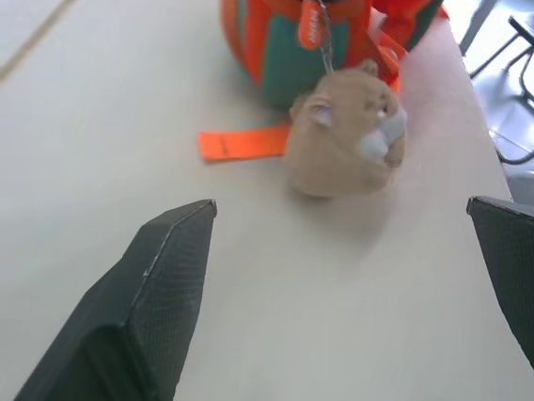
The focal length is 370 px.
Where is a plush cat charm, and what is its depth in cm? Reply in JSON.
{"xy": [345, 145], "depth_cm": 20.8}
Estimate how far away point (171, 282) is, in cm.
7.0
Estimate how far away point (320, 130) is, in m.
0.21
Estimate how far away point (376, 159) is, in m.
0.21
